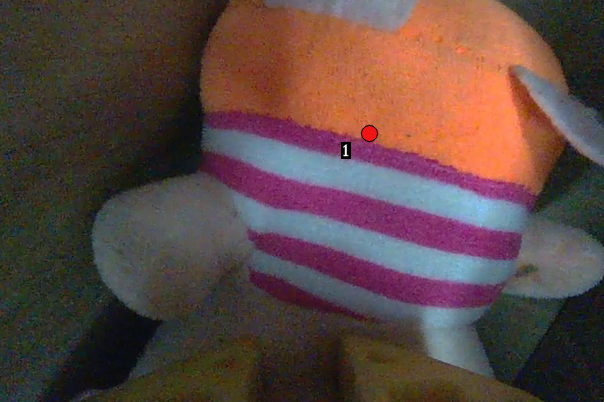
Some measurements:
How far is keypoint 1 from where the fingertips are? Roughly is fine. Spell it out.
five centimetres

